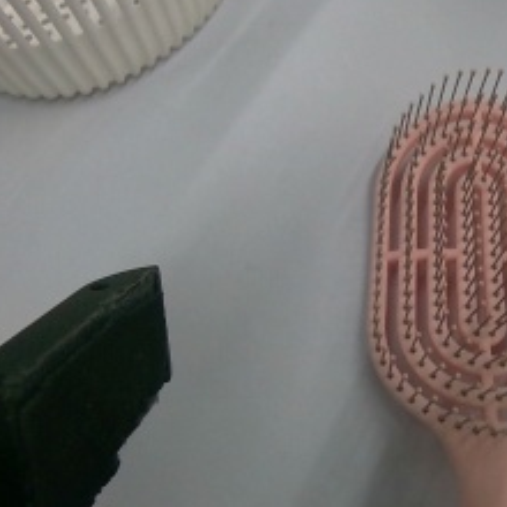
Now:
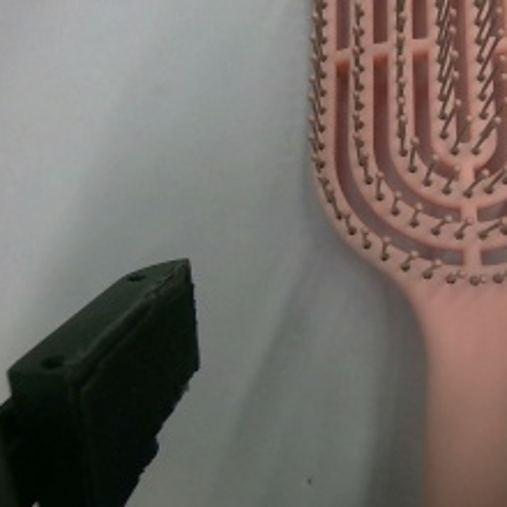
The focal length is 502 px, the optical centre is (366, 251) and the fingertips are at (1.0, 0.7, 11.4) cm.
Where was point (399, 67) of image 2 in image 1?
[436, 268]
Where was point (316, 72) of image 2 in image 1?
[372, 264]
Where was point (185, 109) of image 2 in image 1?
[268, 282]
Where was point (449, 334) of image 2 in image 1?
[476, 473]
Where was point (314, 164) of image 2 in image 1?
[369, 333]
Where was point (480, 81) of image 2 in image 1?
[494, 283]
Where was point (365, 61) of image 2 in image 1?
[410, 261]
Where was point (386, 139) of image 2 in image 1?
[425, 319]
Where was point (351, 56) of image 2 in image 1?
[400, 256]
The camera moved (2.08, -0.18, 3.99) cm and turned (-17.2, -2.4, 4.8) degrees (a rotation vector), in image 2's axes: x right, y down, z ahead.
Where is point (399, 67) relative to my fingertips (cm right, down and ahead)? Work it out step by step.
In image 1: (436, 268)
Lens distortion: small
With the camera's turn undone = (436, 268) rotated by (17.2, 2.4, -4.8) degrees = (455, 107)
Disparity in x = 455 − 399 = 56 px
Pixels from centre = 455 − 366 = 89 px
Depth = (focal length × move right − pixels from centre × move ahead) / disparity = (502 × 2.08 − 89 × 3.99) / 56 = (1044.16 − 355.11) / 56 = 689.05 / 56 = 12.3 cm
Right of the camera = (x − centre x) × depth / focal length = (399 − 366) × 12.3 / 502 = 0.8 cm
Down from the camera = (y − centre y) × depth / focal length = (67 − 251) × 12.3 / 502 = -4.5 cm
From the fingertips = (right, down, depth) − fingertips = (0.8, -4.5, 12.3) − (1.0, 0.7, 11.4) = (-0.2, -5.2, 0.9) cm
Is that point where the fingertips would close? no
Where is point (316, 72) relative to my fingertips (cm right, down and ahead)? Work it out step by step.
In image 1: (372, 264)
Lens distortion: small
With the camera's turn undone = (372, 264) rotated by (17.2, 2.4, -4.8) degrees = (388, 108)
Disparity in x = 388 − 316 = 72 px
Pixels from centre = 388 − 366 = 22 px
Depth = (focal length × move right − pixels from centre × move ahead) / disparity = (502 × 2.08 − 22 × 3.99) / 72 = (1044.16 − 87.78) / 72 = 956.38 / 72 = 13.3 cm
Right of the camera = (x − centre x) × depth / focal length = (316 − 366) × 13.3 / 502 = -1.3 cm
Down from the camera = (y − centre y) × depth / focal length = (72 − 251) × 13.3 / 502 = -4.7 cm
From the fingertips = (right, down, depth) − fingertips = (-1.3, -4.7, 13.3) − (1.0, 0.7, 11.4) = (-2.3, -5.4, 1.9) cm
Is that point where the fingertips would close? no
